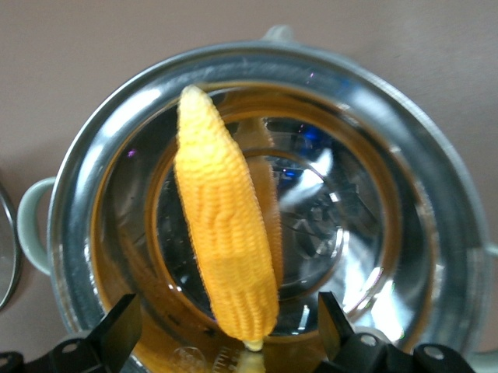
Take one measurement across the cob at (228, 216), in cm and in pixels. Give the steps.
Actual span ≈ 4.1 cm
Edges: (189, 227), (259, 208)
Span in the image = √((259 - 189)² + (227 - 208)²) = 73 px
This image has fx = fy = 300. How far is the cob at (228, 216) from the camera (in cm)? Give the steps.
Depth = focal length × actual span / span in the image = 300 × 4.1 / 73 = 16.8 cm
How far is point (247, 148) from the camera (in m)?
0.229
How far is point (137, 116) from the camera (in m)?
0.164
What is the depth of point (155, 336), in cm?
19.9
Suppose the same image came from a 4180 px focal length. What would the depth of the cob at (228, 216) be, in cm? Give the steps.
Depth = focal length × actual span / span in the image = 4180 × 4.1 / 73 = 234.8 cm
